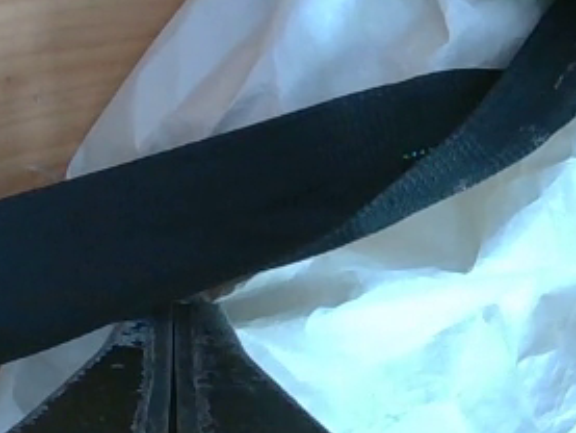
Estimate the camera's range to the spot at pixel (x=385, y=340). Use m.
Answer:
roughly 0.153 meters
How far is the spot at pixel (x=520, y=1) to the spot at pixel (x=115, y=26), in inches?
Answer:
roughly 2.4 inches
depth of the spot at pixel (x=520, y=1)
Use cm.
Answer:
roughly 12.6 centimeters
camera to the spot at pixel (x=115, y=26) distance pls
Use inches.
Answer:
roughly 5.5 inches
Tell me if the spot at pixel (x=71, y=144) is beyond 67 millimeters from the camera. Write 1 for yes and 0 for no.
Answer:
1
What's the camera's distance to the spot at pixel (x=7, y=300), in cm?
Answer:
roughly 13.8 centimeters
